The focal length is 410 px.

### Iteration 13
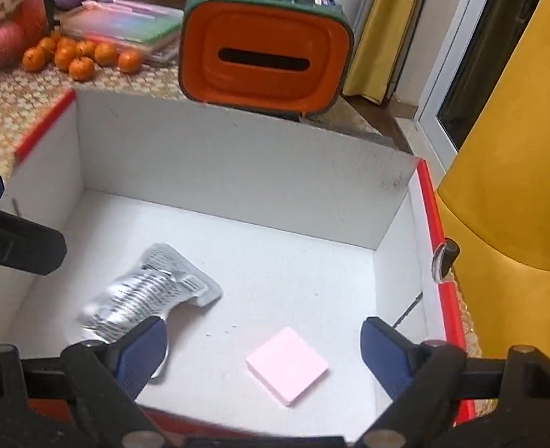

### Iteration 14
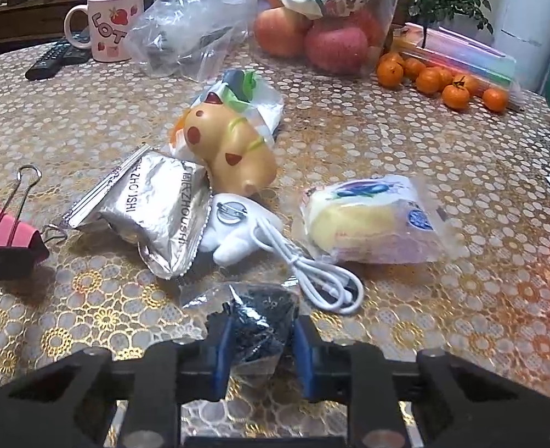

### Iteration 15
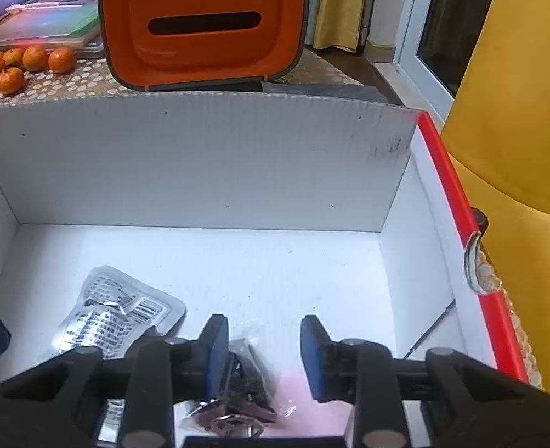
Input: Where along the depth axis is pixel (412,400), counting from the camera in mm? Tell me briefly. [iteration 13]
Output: I'd estimate 69 mm.
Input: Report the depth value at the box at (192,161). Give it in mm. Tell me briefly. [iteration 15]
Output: Roughly 240 mm.
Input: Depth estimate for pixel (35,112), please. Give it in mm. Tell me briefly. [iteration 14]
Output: It's 409 mm away.
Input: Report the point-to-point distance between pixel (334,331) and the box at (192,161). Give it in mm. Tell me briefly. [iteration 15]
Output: It's about 135 mm.
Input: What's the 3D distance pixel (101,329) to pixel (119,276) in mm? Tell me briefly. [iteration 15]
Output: 46 mm or so.
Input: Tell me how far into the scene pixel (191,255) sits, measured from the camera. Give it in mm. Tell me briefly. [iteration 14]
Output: 229 mm, roughly.
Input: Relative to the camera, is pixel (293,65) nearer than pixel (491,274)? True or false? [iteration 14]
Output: false
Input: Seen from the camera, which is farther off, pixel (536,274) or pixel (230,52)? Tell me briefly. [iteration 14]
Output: Pixel (230,52), it's more distant.
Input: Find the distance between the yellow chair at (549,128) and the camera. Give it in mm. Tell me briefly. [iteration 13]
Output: That's 322 mm.
